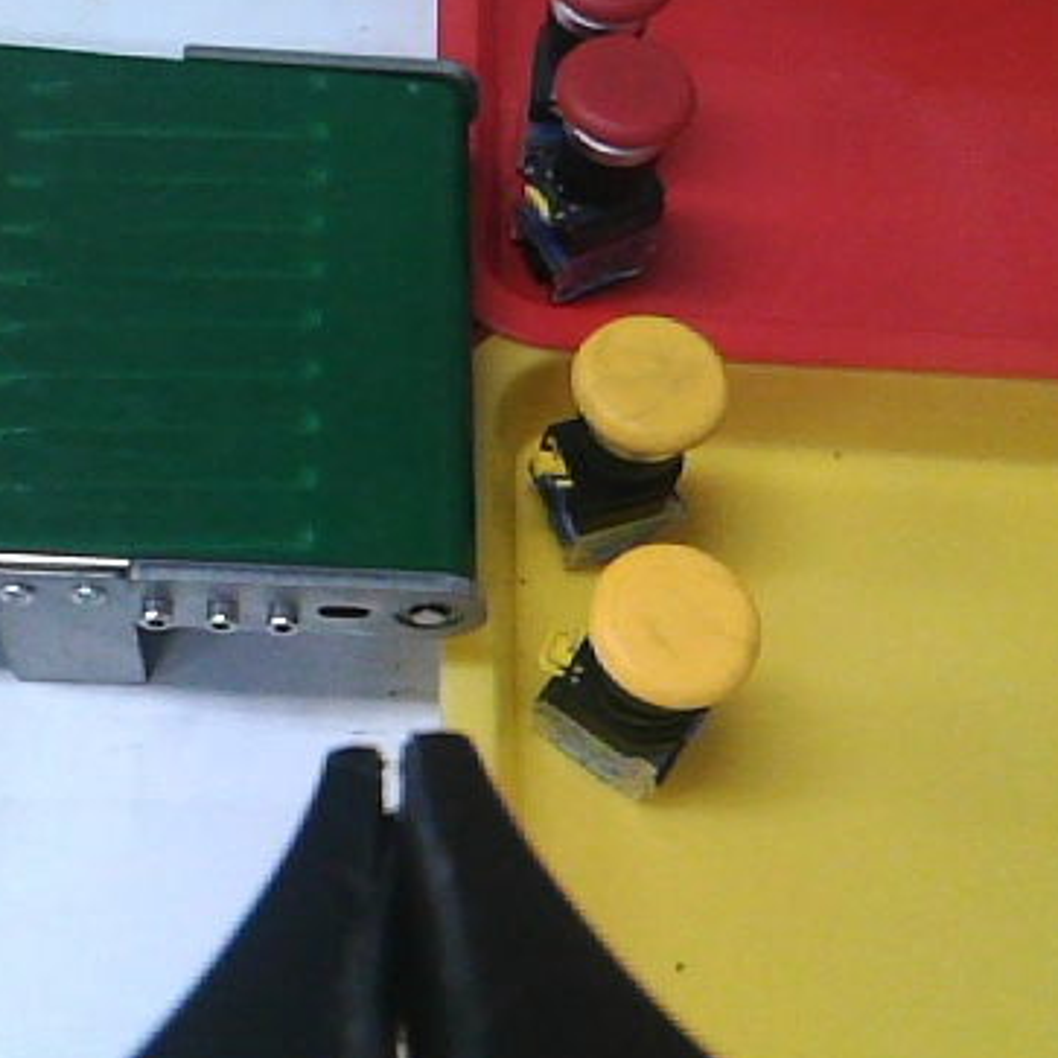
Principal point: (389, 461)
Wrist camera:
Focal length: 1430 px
Q1. quick one: x, y, z of the yellow button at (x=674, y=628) from the camera in mm? axes x right, y down, z forward.
A1. (62, 36, 313)

